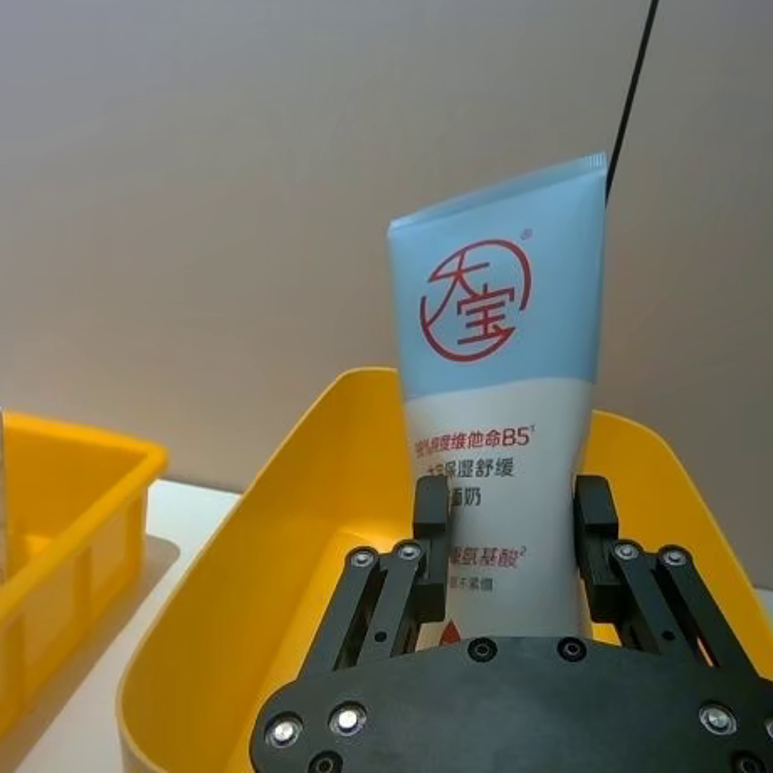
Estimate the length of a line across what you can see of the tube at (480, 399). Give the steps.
Real size ≈ 4.7 cm
Opposite edges: (405, 399), (590, 399)
Apparent size = 590 − 405 = 185 px
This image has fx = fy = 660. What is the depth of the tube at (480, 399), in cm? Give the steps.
Distance from the camera = focal length × real size / apparent size = 660 × 4.7 / 185 = 16.8 cm
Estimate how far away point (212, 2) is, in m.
0.364
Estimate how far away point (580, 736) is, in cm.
10.1
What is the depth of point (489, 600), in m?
0.163
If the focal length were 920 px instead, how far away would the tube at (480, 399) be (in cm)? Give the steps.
Distance from the camera = focal length × real size / apparent size = 920 × 4.7 / 185 = 23.4 cm
